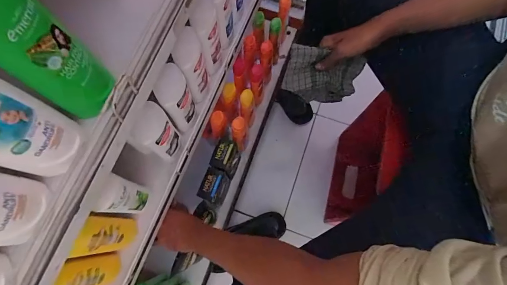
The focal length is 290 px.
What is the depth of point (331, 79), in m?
0.527
